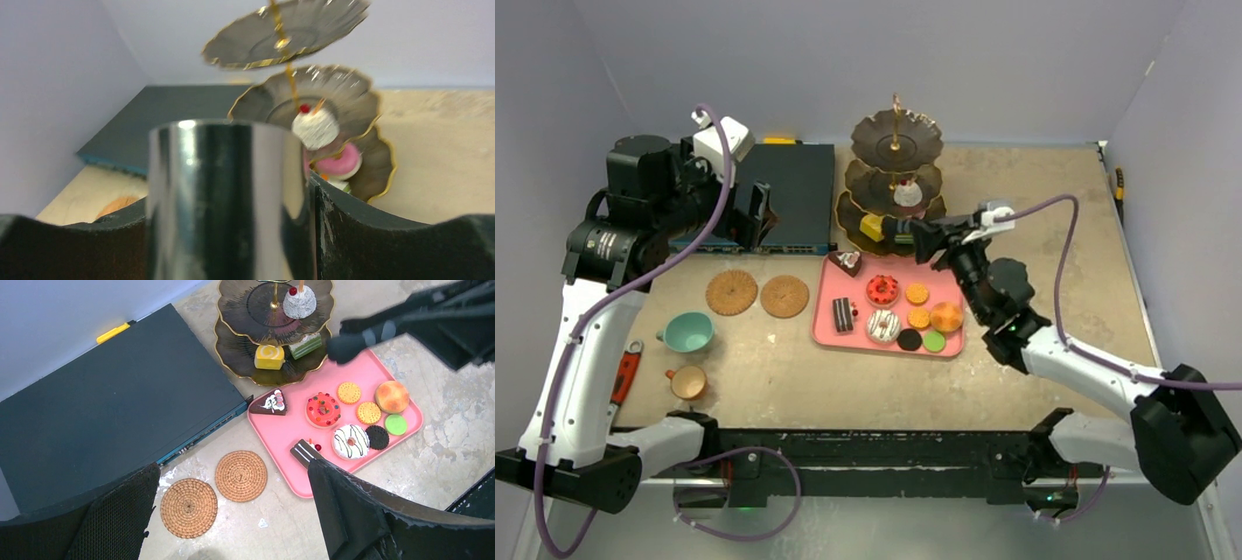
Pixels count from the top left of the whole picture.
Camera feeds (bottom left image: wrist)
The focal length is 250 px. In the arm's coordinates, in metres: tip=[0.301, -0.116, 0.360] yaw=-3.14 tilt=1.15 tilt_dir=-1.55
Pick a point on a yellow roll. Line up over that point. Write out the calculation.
Yellow roll: at (269, 356)
Spot straight below the gripper: (253, 492)
Error right in the picture ≈ 0.034 m
Error up in the picture ≈ 0.259 m
Picture right, in the arm's axes = (cos(yaw), sin(yaw)) = (cos(-3.14), sin(-3.14)) = (-1.000, -0.002)
Picture up, in the arm's axes = (-sin(yaw), cos(yaw)) = (0.002, -1.000)
Move = error right × picture right + error up × picture up = 0.034 × (-1.000, -0.002) + 0.259 × (0.002, -1.000) = (-0.033, -0.259) m
New position = tip + move = (0.301, -0.116) + (-0.033, -0.259) = (0.268, -0.375) m
Distance to move = √((-0.033)² + (-0.259)²) = 0.261 m
Lined up already (within 0.02 m)? 0.261 ≥ 0.02, so no
